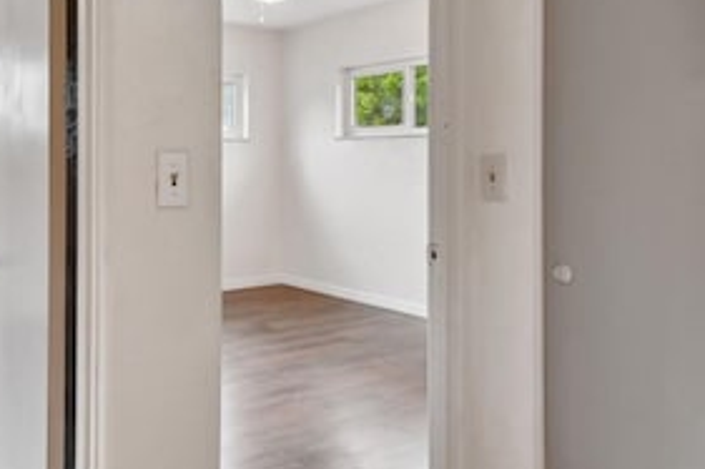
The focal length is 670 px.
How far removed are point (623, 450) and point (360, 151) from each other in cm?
438

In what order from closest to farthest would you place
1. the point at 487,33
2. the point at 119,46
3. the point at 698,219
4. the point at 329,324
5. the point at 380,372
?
the point at 119,46 → the point at 698,219 → the point at 487,33 → the point at 380,372 → the point at 329,324

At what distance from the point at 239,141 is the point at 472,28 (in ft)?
15.2

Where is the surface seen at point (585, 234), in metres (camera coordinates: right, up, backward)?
(0.59, 0.01, -1.84)

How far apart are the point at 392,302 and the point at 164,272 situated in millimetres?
4407

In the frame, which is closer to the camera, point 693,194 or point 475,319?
point 693,194

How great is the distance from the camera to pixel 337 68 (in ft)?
19.7

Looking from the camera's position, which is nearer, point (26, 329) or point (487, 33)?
point (26, 329)

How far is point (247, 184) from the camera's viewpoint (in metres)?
6.49

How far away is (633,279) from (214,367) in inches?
41.1

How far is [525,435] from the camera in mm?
1973

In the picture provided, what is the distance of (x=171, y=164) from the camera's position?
139 centimetres

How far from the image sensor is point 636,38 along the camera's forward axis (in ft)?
5.57

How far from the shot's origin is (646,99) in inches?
66.8

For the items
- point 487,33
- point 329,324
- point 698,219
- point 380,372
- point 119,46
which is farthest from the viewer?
point 329,324

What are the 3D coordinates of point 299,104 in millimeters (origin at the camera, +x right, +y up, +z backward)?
(-541, 1291, -6454)

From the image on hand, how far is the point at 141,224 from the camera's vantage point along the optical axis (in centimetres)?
136

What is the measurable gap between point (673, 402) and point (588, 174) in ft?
1.89

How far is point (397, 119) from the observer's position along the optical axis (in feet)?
18.7

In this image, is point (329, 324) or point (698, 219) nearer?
point (698, 219)

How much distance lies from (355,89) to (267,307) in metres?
2.08

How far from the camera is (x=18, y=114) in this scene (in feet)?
4.85

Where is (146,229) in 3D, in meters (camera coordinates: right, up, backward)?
(-0.43, 0.01, -1.37)
